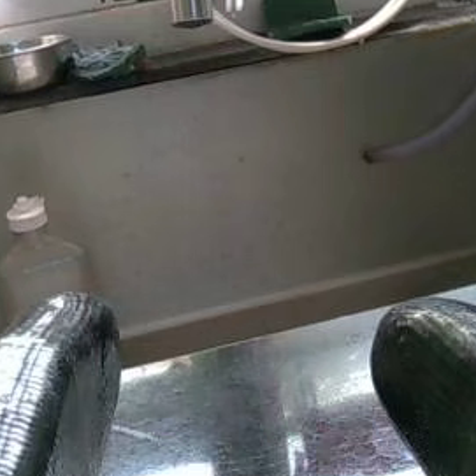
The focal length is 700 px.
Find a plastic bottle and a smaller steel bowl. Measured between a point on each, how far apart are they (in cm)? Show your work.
Plastic bottle: at (41, 267), depth ≈ 53.2 cm
Smaller steel bowl: at (18, 67), depth ≈ 53.6 cm
Offset in the image plane ≈ 15.5 cm
Depth offset = 53.6 - 53.2 = 0.4 cm
Total distance = sqrt(offset in the image plane^2 + depth offset^2) = sqrt(15.5^2 + 0.4^2) = 15.5 cm
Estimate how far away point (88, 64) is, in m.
0.55
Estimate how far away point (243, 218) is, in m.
0.63
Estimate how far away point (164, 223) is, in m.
0.62
